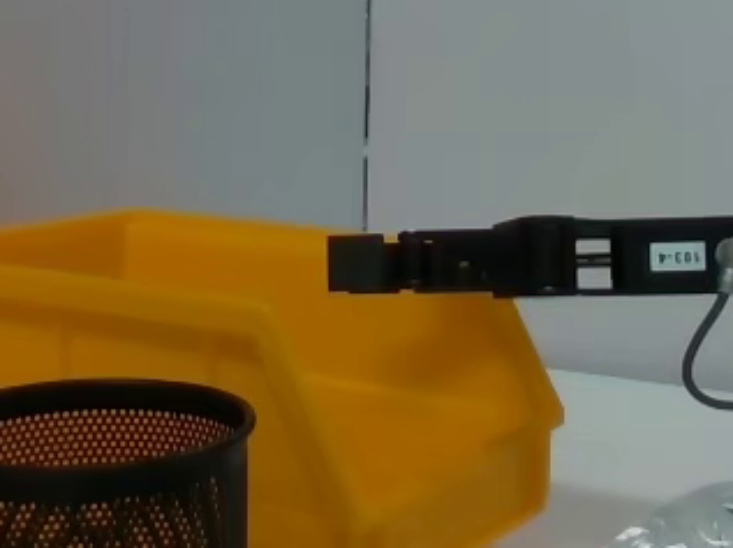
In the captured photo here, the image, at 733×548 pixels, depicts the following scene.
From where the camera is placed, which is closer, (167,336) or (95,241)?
(167,336)

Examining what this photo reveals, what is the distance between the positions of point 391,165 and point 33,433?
516 millimetres

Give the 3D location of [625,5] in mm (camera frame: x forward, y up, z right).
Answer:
(813, 158, 152)

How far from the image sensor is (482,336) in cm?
53.9

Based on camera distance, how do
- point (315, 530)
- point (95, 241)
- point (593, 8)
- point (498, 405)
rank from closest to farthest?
point (315, 530), point (498, 405), point (95, 241), point (593, 8)

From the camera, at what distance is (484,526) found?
1.608ft

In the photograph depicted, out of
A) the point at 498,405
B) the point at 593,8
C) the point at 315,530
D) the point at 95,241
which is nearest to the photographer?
the point at 315,530

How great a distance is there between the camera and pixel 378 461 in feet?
1.843

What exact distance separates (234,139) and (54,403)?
1.237 feet

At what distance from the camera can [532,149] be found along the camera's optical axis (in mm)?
852

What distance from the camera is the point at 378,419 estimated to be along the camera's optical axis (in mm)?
562

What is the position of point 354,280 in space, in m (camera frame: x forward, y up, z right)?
(0.510, -0.002, -0.004)

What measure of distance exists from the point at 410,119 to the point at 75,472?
579 millimetres

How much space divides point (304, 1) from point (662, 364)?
0.993 feet

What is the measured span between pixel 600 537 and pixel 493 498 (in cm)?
10.7

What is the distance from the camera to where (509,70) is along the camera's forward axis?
2.787 ft

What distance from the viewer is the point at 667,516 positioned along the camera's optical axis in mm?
454

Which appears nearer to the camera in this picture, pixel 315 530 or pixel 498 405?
pixel 315 530

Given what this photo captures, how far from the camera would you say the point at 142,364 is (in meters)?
0.464

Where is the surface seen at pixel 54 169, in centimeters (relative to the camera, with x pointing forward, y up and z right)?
(64.0, 4.7, -13.9)

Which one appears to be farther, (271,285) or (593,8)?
(593,8)

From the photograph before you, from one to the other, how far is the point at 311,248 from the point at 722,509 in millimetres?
204

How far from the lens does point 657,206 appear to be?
826mm
